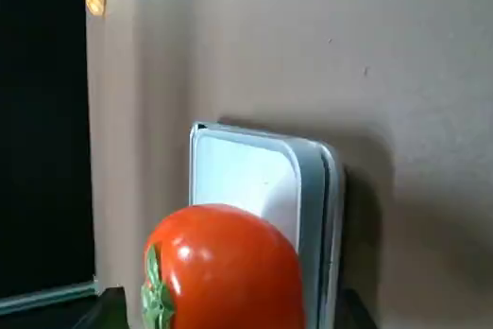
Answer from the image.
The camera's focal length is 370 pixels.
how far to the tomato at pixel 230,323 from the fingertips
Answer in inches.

Roughly 0.9 in

